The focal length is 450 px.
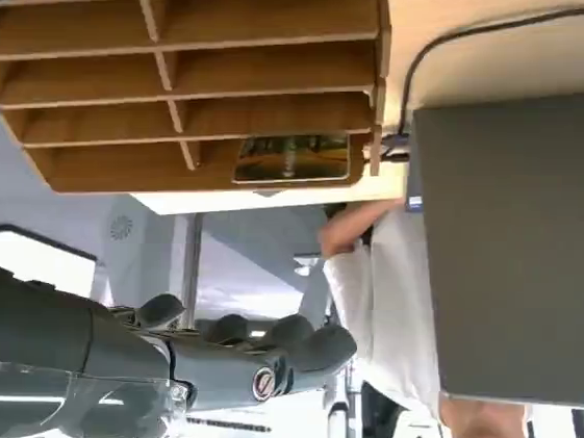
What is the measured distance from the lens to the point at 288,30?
201 mm

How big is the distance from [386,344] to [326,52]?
737 mm

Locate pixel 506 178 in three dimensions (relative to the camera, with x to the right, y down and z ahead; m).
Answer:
(0.152, -0.029, 0.345)

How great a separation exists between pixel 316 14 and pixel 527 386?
8.70 inches

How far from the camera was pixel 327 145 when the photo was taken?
0.229 metres

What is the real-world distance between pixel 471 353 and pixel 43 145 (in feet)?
0.904

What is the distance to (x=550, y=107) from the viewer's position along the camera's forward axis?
0.379 m

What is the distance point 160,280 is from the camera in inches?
61.23

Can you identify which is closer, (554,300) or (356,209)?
(554,300)

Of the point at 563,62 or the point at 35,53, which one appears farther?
the point at 563,62

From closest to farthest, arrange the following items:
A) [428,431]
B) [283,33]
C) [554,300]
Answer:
[283,33], [554,300], [428,431]

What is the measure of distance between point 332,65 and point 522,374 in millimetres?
195

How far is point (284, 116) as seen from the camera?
0.241 m

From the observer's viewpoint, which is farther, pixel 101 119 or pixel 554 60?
pixel 554 60

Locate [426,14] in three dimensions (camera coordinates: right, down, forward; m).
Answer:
(0.089, -0.138, 0.313)

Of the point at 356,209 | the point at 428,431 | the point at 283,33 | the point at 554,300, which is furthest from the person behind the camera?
the point at 428,431

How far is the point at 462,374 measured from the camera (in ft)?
0.881

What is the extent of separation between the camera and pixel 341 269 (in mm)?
944

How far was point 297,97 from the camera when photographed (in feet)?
0.806

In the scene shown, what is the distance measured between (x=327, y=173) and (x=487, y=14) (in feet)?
0.621

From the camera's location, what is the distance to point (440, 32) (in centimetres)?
32.9

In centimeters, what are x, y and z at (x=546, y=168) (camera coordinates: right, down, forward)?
(17.8, -3.6, 34.3)

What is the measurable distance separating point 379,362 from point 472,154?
1.983 feet
